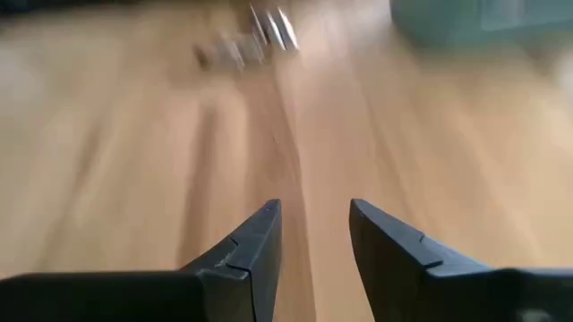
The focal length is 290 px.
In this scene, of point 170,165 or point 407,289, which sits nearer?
point 407,289

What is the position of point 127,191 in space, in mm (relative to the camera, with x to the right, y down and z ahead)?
(-129, 24, 227)

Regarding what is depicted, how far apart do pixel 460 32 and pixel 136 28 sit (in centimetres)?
37.9

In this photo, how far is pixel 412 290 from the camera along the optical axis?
63 millimetres

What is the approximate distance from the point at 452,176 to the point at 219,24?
317mm

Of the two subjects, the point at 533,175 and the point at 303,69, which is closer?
the point at 533,175

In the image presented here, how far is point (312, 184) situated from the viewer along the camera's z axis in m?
0.218

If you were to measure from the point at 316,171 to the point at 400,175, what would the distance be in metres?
0.063

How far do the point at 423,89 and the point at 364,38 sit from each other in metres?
0.099

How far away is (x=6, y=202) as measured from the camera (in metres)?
0.231

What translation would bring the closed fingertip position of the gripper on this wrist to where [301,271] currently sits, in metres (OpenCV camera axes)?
(-0.005, 0.051, 0.073)

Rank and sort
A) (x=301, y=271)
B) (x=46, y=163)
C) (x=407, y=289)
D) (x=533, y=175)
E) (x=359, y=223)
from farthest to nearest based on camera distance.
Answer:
(x=46, y=163)
(x=533, y=175)
(x=301, y=271)
(x=359, y=223)
(x=407, y=289)

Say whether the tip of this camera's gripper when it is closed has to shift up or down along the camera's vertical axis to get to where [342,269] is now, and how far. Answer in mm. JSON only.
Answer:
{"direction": "down", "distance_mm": 49}

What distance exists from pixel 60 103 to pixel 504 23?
437mm

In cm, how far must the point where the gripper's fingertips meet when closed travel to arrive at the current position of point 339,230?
9.3

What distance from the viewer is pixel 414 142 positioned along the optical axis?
0.233 metres

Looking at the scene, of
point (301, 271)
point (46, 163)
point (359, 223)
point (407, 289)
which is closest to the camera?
point (407, 289)

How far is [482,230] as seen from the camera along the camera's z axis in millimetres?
187

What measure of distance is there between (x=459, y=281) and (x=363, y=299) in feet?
0.450

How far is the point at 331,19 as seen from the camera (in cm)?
35.0

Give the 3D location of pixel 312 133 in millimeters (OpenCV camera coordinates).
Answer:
(18, -23, 247)

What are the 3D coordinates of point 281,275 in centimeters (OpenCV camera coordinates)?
(-0.6, 7.2, 18.1)

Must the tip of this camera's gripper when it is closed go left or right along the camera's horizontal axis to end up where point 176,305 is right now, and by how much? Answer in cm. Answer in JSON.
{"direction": "left", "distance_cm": 2.5}

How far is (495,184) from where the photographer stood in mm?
205

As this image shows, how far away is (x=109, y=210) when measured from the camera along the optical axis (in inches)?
8.62

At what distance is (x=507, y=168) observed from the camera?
0.696 feet

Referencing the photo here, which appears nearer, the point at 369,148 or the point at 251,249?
the point at 251,249
